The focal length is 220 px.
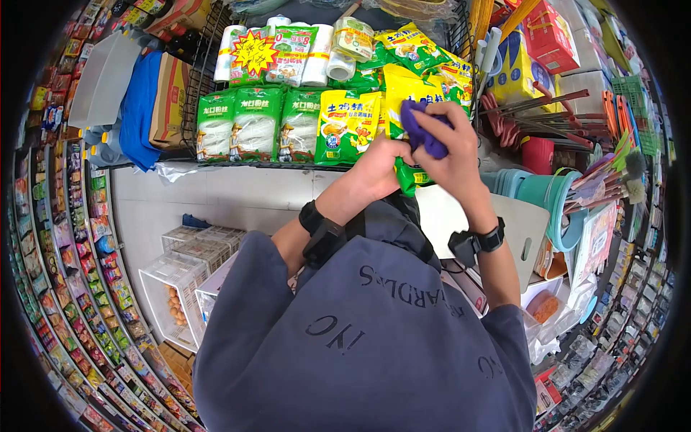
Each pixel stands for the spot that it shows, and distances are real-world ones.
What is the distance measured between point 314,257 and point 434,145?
22.4 centimetres

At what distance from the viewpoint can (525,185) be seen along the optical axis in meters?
0.80

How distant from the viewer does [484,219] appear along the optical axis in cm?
27.4

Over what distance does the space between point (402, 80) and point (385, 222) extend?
0.768 feet

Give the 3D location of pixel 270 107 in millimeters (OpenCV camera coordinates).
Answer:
(-185, -274, 492)

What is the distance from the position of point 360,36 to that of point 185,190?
1.50 metres

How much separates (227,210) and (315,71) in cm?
112.0

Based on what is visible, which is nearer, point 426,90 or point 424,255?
point 426,90

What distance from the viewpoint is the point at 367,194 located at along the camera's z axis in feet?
1.03

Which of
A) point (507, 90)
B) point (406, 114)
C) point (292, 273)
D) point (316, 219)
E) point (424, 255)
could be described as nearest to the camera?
point (406, 114)

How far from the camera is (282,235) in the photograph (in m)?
0.35

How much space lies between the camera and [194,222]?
4.278 feet

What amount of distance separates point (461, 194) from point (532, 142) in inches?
48.43

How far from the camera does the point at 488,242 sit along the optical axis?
0.938ft

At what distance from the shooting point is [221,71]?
1.592 ft

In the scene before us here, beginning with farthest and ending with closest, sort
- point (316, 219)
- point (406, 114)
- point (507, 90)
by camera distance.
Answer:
point (507, 90) → point (316, 219) → point (406, 114)

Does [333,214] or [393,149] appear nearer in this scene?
[393,149]

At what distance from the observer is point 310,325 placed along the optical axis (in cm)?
20.1

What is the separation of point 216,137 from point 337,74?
37.3 cm

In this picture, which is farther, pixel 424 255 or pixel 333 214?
pixel 424 255

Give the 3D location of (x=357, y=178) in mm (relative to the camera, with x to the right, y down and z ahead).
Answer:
(18, -52, 302)

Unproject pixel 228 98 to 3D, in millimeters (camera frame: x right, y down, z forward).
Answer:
(-314, -319, 481)

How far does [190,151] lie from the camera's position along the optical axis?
1.823 feet
